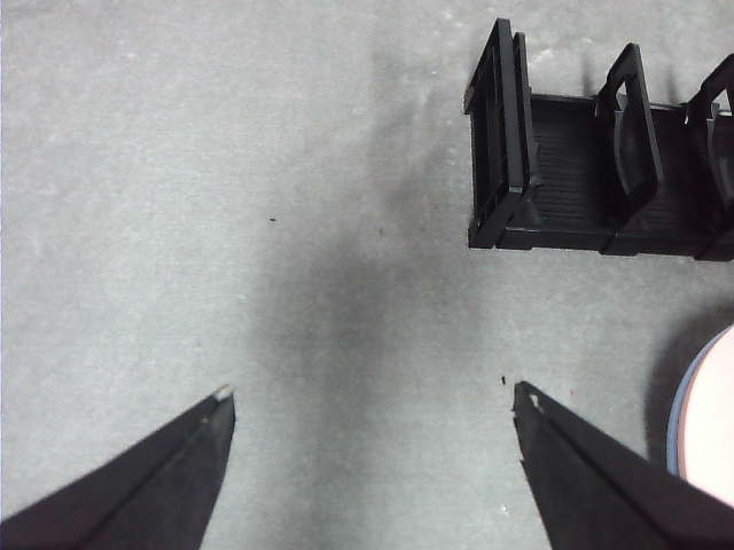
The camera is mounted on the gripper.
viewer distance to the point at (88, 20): 386 millimetres.
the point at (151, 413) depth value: 301 millimetres.
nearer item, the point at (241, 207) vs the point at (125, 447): The point at (125, 447).
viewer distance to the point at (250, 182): 355 millimetres.
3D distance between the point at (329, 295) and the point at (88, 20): 277 millimetres.
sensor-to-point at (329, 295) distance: 334 millimetres.
